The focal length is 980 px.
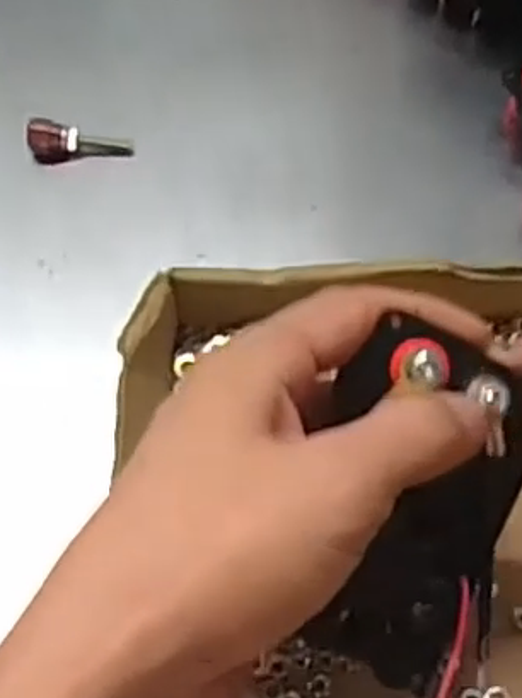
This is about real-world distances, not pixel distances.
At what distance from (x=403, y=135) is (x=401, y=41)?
5.8 centimetres

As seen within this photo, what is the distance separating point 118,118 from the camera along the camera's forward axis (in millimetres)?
426

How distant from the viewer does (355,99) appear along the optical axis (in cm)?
43.2

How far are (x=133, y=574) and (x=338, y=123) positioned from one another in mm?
270

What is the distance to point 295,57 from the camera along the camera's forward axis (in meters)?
0.444

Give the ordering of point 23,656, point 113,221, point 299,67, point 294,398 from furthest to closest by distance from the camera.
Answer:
1. point 299,67
2. point 113,221
3. point 294,398
4. point 23,656

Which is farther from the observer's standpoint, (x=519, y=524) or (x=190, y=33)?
(x=190, y=33)

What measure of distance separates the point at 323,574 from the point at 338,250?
0.650ft

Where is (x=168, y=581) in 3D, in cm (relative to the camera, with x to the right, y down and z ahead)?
(-1.9, 4.8, 19.7)

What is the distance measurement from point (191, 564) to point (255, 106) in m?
0.272

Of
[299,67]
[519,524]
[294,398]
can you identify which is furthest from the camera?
[299,67]

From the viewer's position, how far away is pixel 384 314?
0.877 ft

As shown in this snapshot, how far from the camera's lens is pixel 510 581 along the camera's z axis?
0.305 meters

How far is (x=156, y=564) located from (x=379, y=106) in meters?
0.284

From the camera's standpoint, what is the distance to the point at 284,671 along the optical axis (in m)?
0.289

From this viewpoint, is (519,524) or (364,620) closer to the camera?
(364,620)

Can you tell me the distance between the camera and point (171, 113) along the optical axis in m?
0.426

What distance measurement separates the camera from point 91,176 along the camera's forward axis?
411mm

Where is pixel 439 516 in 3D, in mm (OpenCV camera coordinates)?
(47, 44, 254)

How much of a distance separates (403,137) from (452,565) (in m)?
0.222

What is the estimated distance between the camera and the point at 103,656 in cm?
19.5

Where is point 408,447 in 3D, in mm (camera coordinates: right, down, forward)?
(33, 22, 220)
